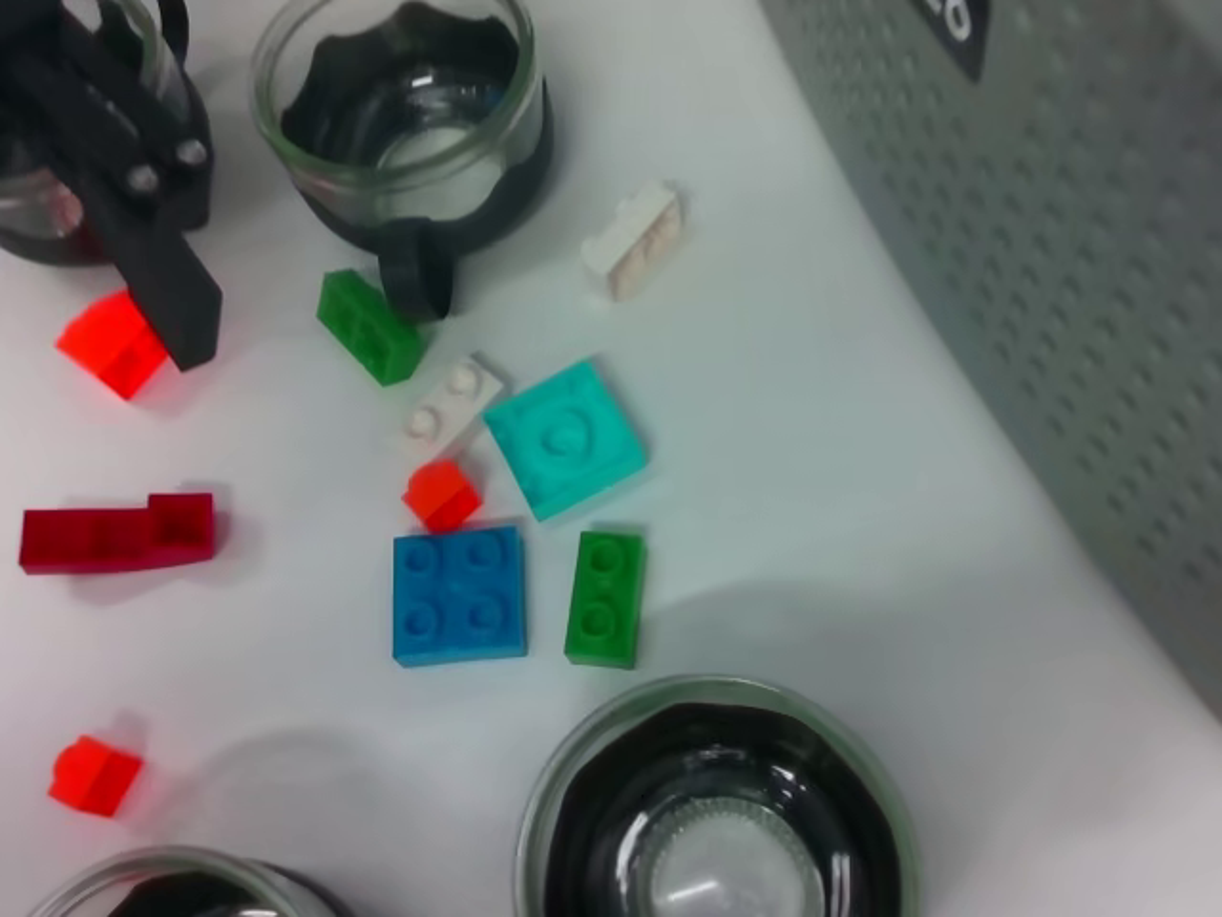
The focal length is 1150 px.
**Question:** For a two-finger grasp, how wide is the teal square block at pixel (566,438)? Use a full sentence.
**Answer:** The physical width of the teal square block at pixel (566,438) comes out to 3.2 cm.

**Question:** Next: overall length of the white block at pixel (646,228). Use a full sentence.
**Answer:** In real life, the white block at pixel (646,228) is about 3.3 cm long.

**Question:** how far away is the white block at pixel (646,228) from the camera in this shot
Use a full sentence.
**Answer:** Measured from the camera, the white block at pixel (646,228) is 31.0 cm away.

